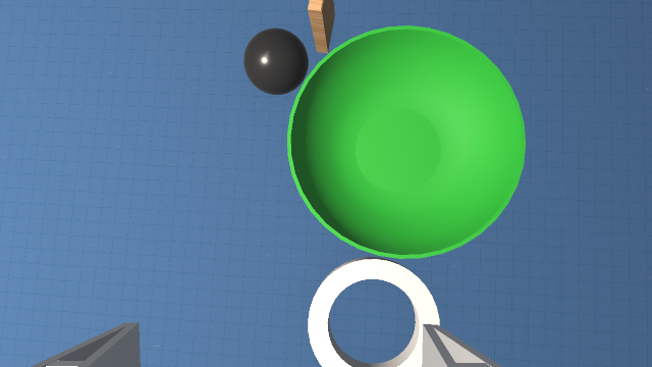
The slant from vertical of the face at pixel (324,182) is 44 deg.
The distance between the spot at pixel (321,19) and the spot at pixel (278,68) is 52 mm.
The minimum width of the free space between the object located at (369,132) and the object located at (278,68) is 15 mm.
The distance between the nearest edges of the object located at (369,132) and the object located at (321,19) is 19 mm.
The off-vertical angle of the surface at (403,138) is 90 deg.
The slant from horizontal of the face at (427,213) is 37 deg.
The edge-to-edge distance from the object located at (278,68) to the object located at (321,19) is 11 mm.
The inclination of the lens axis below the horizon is 83 deg.
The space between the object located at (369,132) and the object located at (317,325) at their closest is 16 mm.
